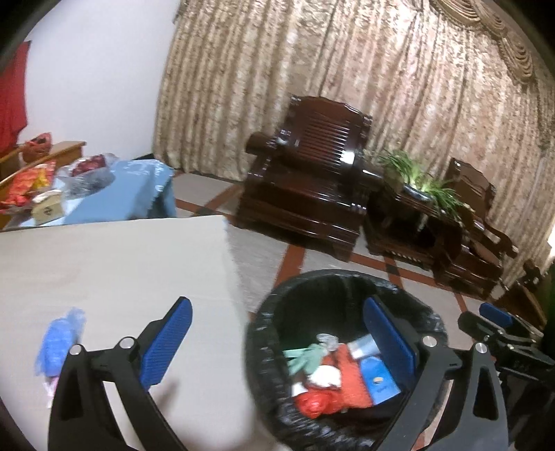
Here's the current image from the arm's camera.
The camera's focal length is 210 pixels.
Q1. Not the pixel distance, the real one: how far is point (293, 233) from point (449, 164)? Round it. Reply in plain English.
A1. It's about 1.7 m.

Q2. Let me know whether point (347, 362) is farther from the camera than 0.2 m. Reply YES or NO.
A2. YES

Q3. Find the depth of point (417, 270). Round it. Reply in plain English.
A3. About 1.4 m from the camera.

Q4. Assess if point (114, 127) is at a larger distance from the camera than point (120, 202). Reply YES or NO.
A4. YES

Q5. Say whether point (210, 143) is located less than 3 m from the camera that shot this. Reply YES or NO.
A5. YES

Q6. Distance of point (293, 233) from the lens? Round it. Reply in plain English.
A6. About 1.5 m.

